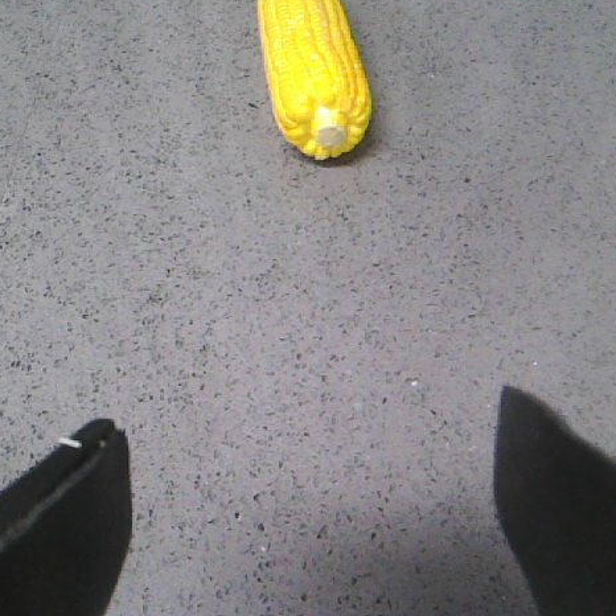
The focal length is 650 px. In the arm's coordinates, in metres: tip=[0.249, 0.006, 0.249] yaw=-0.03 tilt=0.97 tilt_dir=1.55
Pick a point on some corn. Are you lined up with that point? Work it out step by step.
Corn: pixel (317, 86)
Where the gripper would land if lowered straight down: (328, 604)
Offset right in the picture ≈ 0.001 m
Offset up in the picture ≈ 0.219 m
Picture right, in the arm's axes = (cos(yaw), sin(yaw)) = (cos(-0.03), sin(-0.03)) = (1.000, -0.030)
Picture up, in the arm's axes = (-sin(yaw), cos(yaw)) = (0.030, 1.000)
Move = offset right × picture right + offset up × picture up = 0.001 × (1.000, -0.030) + 0.219 × (0.030, 1.000) = (0.008, 0.219) m
New position = tip + move = (0.249, 0.006) + (0.008, 0.219) = (0.257, 0.225) m
Length of the move = √(0.008² + 0.219²) = 0.219 m
Lined up (within 0.02 m)? 0.219 ≥ 0.02, so no
